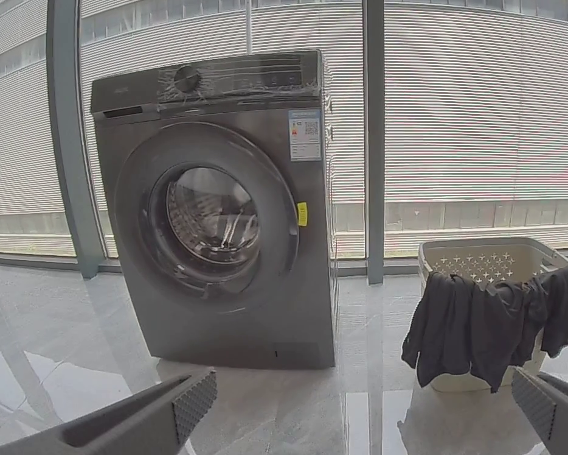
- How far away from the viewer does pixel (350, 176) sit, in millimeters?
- Pixel (350, 176) sits about 1298mm away.
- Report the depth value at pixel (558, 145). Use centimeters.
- Roughly 107.0cm.
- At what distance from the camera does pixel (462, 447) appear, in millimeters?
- That's 547mm.
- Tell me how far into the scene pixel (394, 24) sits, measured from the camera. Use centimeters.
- Around 107.3cm.
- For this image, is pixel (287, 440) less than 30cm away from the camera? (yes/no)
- no
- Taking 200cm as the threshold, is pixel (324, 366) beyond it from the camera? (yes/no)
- no
